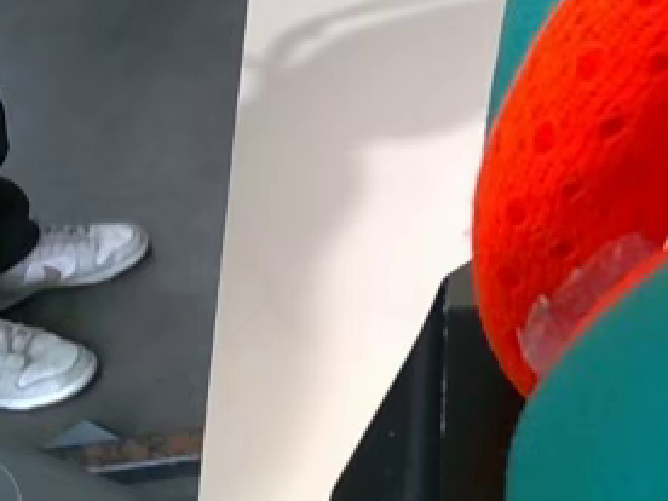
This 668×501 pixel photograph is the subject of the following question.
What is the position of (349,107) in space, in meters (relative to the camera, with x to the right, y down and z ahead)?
(0.007, -0.059, 0.394)

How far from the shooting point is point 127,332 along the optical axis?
3.924ft

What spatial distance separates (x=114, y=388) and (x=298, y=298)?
2.801ft

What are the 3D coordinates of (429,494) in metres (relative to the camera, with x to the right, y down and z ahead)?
(0.006, 0.016, 0.063)

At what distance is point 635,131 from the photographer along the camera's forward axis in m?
0.058

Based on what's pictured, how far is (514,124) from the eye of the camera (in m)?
0.058

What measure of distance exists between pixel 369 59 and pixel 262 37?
0.185 ft

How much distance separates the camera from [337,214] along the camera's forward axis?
0.355 meters

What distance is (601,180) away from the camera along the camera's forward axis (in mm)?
59

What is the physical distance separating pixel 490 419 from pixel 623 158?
0.020 m

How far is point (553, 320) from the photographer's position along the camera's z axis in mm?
64

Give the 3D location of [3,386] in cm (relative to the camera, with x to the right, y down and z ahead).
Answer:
(-36.4, 15.0, 114.8)

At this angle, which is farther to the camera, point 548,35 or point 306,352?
point 306,352

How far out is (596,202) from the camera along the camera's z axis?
0.198 feet

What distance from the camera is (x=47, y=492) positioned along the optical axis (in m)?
0.428

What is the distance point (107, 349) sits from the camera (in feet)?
3.884

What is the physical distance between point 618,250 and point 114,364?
44.91 inches

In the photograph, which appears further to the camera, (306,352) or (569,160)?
(306,352)

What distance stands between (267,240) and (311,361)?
2.26 inches
